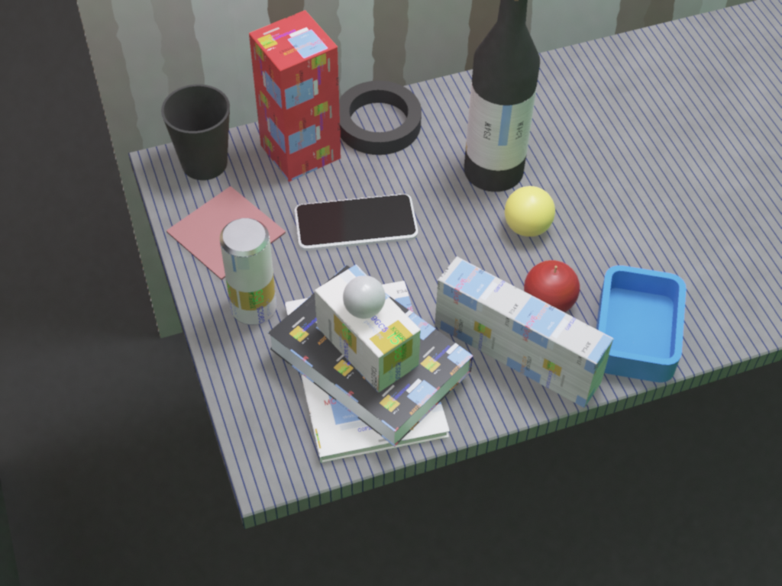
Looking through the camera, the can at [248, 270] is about 1.30 m away.
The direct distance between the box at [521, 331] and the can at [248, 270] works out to 0.30 m.
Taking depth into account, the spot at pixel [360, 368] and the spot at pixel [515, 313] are 0.17 m apart.
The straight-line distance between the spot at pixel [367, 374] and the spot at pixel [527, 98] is 0.38 m.
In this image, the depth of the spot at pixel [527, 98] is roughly 1.40 m.
